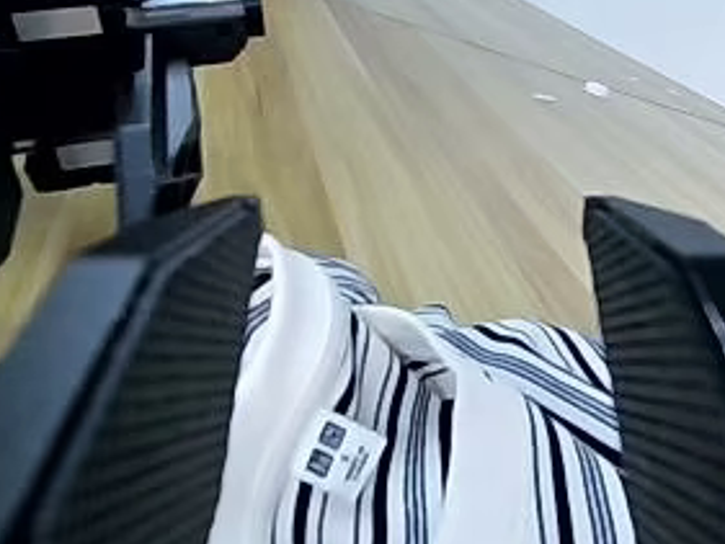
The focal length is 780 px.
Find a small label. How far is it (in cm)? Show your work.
Position in the image: (339, 452)
Edges: (323, 488), (355, 423)
Span in pixels = √((355 - 323)² + (488 - 423)²) = 72 px
Real span ≈ 1.8 cm
Depth = focal length · real span / span in pixels = 780 · 1.8 / 72 = 19.5 cm
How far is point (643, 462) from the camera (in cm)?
8.3
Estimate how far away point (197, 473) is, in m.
0.083
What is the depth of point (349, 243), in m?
0.373
